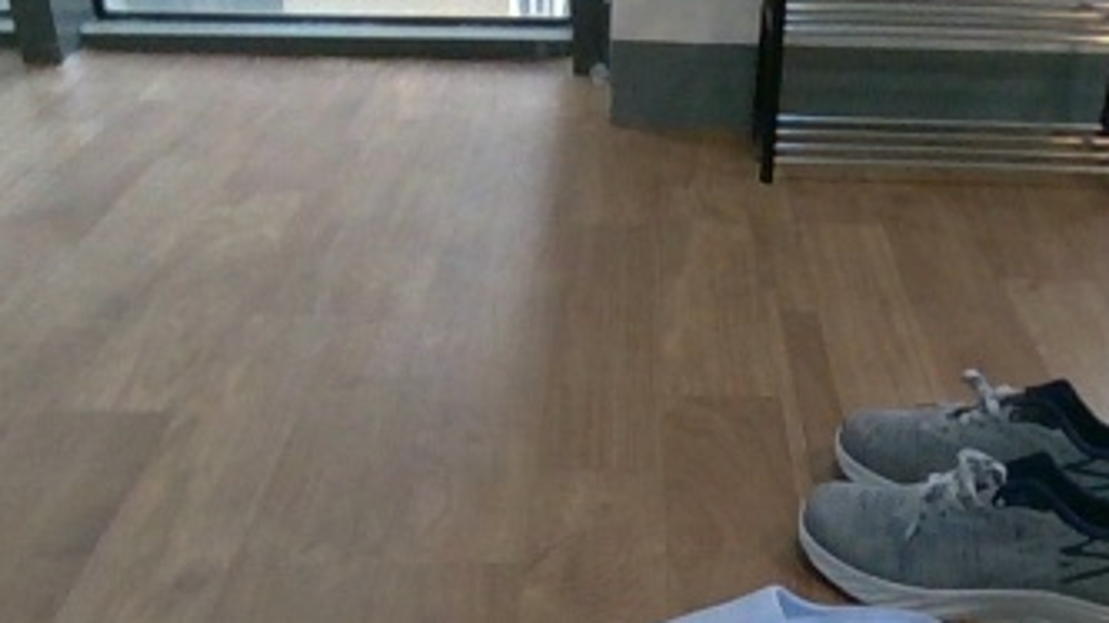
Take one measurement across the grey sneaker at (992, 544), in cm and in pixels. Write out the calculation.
Actual span: about 11.0 cm
Edge pixels: (972, 622), (1013, 464)
Span in pixels = sqrt((1013 - 972)^2 + (622 - 464)^2) = 163 px
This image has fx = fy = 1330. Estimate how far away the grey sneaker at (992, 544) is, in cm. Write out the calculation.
Depth = focal length * actual span / span in pixels = 1330 * 11.0 / 163 = 89.8 cm
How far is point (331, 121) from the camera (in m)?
1.830
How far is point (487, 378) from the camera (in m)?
1.166
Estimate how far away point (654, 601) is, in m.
0.894
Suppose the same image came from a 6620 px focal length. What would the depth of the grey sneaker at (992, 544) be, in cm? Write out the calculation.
Depth = focal length * actual span / span in pixels = 6620 * 11.0 / 163 = 446.7 cm
